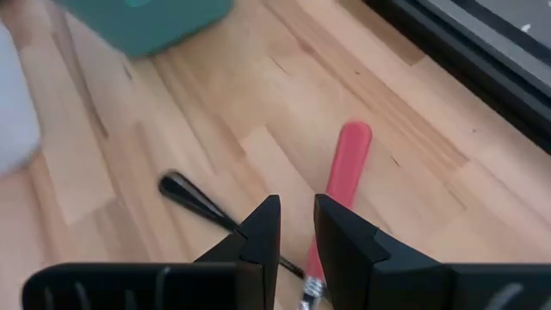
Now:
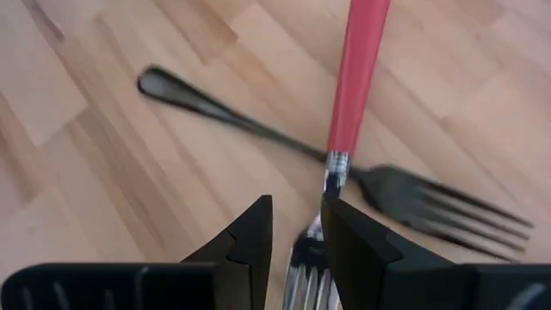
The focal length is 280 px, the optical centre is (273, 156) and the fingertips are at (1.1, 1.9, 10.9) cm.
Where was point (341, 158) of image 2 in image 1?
[316, 284]
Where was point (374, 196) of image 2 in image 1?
out of view
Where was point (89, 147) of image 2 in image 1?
[109, 232]
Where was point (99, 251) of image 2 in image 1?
out of view
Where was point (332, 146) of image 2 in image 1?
[309, 271]
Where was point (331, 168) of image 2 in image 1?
[308, 290]
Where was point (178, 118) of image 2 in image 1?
[185, 216]
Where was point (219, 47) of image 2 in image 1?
[229, 160]
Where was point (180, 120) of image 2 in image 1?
[186, 218]
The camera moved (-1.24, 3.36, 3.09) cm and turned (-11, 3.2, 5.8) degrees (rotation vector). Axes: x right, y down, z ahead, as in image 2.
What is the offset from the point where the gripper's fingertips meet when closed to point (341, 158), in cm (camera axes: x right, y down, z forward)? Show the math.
In image 1: (316, 284)
Lens distortion: small
With the camera's turn undone = (316, 284) rotated by (11, -3.2, -5.8) degrees = (307, 219)
Shift in y = 219 − 158 = 61 px
Pixels from centre = 219 − 156 = 63 px
Depth = (focal length × move down − pixels from centre × move ahead) ÷ shift = (280 × 3.36 − 63 × 3.09) ÷ 61 = (940.8 − 194.67) ÷ 61 = 746.13 ÷ 61 = 12.2 cm
Right of the camera = (x − centre x) × depth ÷ focal length = (341 − 273) × 12.2 ÷ 280 = 3.0 cm
Down from the camera = (y − centre y) × depth ÷ focal length = (158 − 156) × 12.2 ÷ 280 = 0.1 cm
From the fingertips = (right, down, depth) − fingertips = (3.0, 0.1, 12.2) − (1.1, 1.9, 10.9) = (1.9, -1.8, 1.3) cm
Between the fingers? no
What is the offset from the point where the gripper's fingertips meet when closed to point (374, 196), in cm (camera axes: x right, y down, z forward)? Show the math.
In image 1: out of view, so can't triangulate
Depth ≈ 13.7 cm
Right of the camera = (x − centre x) × depth ÷ focal length = (374 − 273) × 13.7 ÷ 280 = 4.9 cm
Down from the camera = (y − centre y) × depth ÷ focal length = (196 − 156) × 13.7 ÷ 280 = 2.0 cm
From the fingertips = (right, down, depth) − fingertips = (4.9, 2.0, 13.7) − (1.1, 1.9, 10.9) = (3.8, 0.1, 2.8) cm
Between the fingers? no
